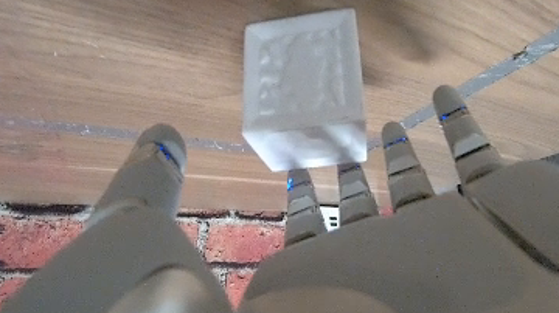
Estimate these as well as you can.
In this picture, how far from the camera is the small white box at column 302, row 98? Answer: ~14.7 cm
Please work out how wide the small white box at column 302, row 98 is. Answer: ~5.2 cm
